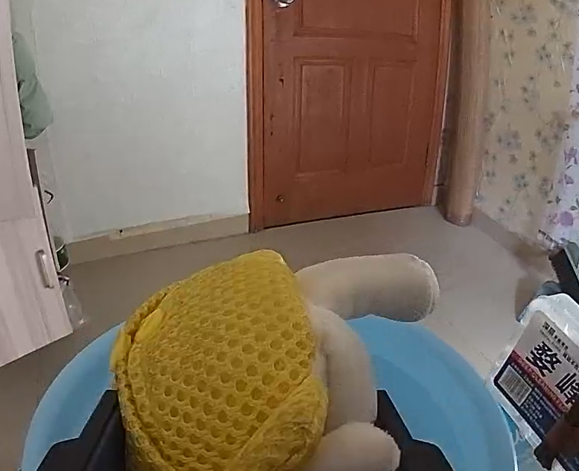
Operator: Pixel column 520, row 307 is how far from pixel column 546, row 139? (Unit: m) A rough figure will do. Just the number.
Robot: 0.6
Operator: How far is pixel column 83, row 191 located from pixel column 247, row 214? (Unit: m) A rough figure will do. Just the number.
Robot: 0.6
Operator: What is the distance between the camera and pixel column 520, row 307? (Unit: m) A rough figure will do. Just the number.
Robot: 1.4
